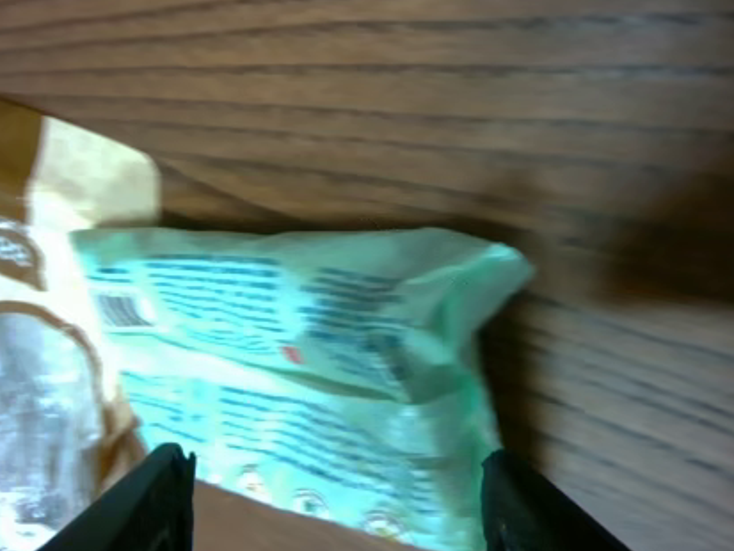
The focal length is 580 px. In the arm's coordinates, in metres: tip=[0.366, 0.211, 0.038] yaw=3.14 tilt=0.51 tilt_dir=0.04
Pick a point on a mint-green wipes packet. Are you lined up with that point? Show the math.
Mint-green wipes packet: pixel (292, 338)
Spot straight below the gripper: (412, 396)
Offset right in the picture ≈ -0.029 m
Offset up in the picture ≈ 0.004 m
Picture right, in the arm's axes = (cos(yaw), sin(yaw)) = (cos(3.14), sin(3.14)) = (-1.000, 0.002)
Picture up, in the arm's axes = (-sin(yaw), cos(yaw)) = (-0.002, -1.000)
Move = offset right × picture right + offset up × picture up = -0.029 × (-1.000, 0.002) + 0.004 × (-0.002, -1.000) = (0.029, -0.004) m
Goal = tip + move = (0.366, 0.211) + (0.029, -0.004) = (0.395, 0.207) m
Distance to move = √(0.029² + (-0.004)²) = 0.029 m
Lined up (within 0.02 m)? 0.029 ≥ 0.02, so no
